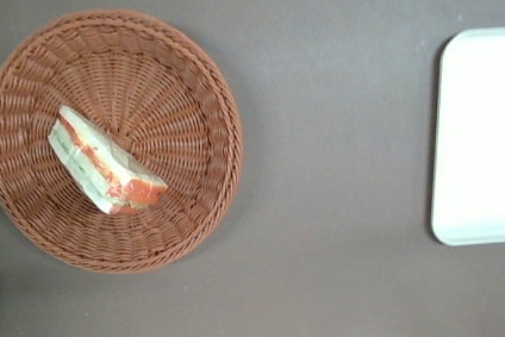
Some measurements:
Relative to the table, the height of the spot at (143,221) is 0.018 m.
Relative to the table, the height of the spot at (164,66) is 0.019 m.
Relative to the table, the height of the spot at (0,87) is 0.056 m.
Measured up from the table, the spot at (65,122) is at 0.048 m.
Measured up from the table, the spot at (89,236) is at 0.026 m.
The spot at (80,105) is 0.020 m above the table.
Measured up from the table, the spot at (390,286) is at 0.000 m.
